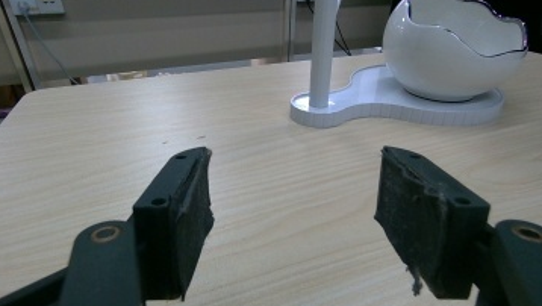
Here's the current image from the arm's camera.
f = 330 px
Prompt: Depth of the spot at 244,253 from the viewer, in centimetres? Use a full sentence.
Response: The spot at 244,253 lies at roughly 18.9 cm from the camera.

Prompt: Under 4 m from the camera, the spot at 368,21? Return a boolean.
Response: true

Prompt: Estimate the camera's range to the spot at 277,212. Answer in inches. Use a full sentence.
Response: The distance between the lens and the spot at 277,212 is 8.6 in.

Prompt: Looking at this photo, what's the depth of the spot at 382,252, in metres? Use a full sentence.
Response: The estimated depth of the spot at 382,252 from the camera is 0.190 m.

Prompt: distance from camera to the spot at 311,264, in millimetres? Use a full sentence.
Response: The range from the camera to the spot at 311,264 is 183 mm.

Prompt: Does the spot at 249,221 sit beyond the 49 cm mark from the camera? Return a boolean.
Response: false

